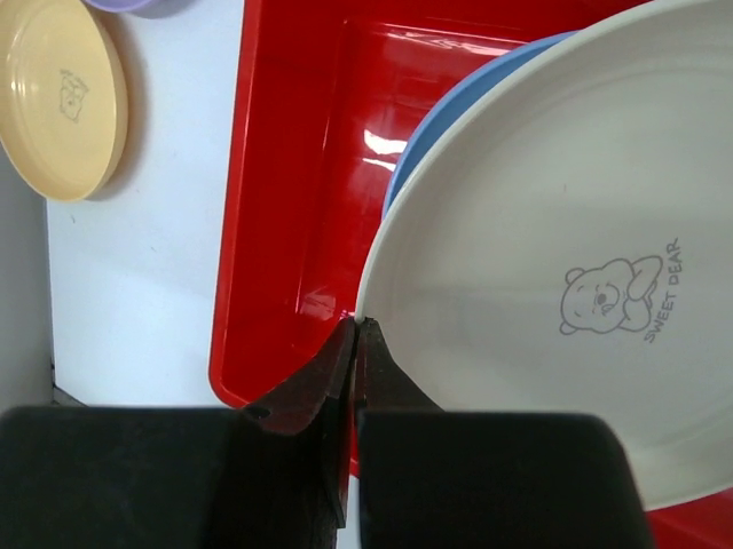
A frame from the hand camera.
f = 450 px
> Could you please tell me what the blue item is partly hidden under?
The large off-white plate
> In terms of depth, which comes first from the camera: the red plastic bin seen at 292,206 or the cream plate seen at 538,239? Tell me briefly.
I'd say the cream plate.
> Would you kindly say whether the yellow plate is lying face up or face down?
Face up
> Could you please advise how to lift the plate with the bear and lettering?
Please grip it firmly by the rim and lift it slowly, keeping it level.
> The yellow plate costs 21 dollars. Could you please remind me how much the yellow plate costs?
The yellow plate costs 21 dollars.
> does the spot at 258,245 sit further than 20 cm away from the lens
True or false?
True.
